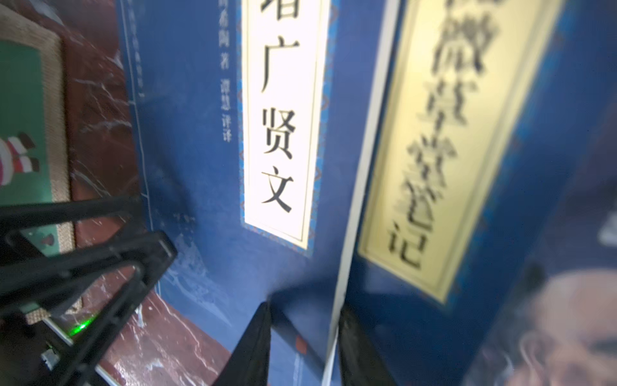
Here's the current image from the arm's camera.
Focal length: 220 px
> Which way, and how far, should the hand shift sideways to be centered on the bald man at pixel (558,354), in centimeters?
right: 9 cm
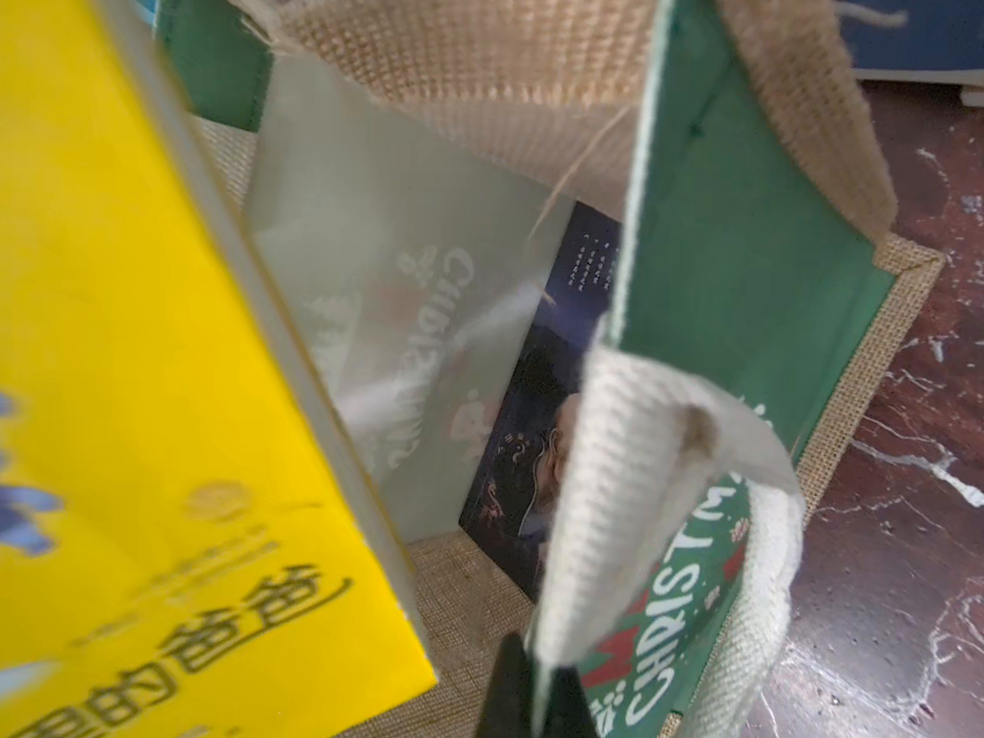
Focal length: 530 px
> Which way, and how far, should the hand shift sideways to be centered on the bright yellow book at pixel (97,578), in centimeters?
left: 6 cm
